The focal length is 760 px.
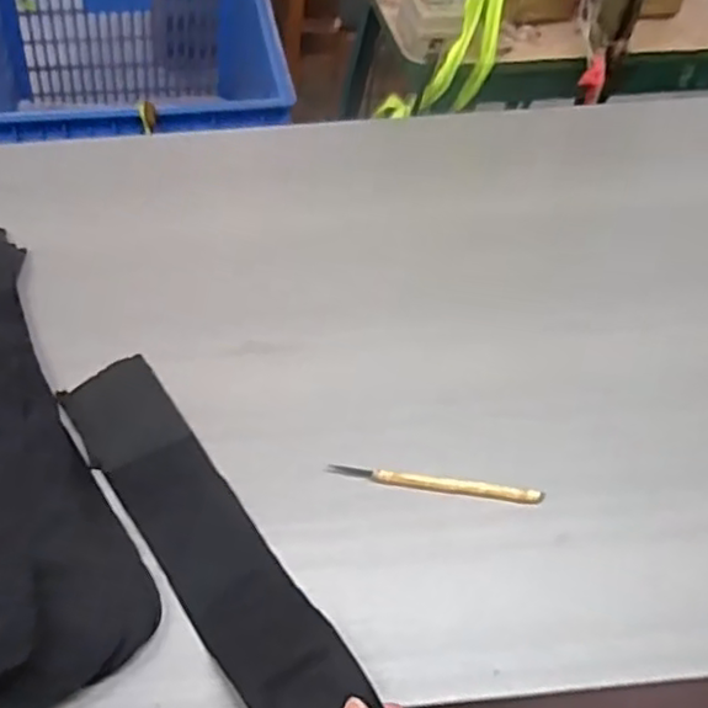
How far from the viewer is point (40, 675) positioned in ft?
1.321

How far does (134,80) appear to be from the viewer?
198.2 centimetres

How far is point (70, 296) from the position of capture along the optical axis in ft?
2.028

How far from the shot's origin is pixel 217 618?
46.0 centimetres

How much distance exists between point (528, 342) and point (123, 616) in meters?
0.399

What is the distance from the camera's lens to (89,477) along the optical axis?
1.655 feet

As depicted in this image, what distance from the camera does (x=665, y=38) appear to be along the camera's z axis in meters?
0.982

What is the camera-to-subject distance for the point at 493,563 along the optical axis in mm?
526

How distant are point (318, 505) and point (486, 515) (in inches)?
4.53

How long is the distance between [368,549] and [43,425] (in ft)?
0.801

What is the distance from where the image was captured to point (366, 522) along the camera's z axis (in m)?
0.523

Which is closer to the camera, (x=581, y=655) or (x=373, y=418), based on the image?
(x=581, y=655)

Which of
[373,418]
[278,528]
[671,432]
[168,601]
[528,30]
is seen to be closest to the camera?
[168,601]

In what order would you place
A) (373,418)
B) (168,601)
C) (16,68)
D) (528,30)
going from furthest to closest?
(16,68)
(528,30)
(373,418)
(168,601)

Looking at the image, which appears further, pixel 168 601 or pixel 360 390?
pixel 360 390

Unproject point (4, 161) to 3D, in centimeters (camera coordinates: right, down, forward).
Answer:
(-32.9, -18.0, 68.1)

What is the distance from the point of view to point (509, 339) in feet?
2.221

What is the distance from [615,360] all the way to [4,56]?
1655mm

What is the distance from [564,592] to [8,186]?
0.581 m

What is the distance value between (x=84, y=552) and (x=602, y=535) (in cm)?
35.5

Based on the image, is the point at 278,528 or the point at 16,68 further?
the point at 16,68

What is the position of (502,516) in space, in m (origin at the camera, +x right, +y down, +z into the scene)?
(0.097, 0.114, 0.549)

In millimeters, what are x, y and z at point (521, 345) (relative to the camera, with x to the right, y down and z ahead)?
(130, -4, 673)
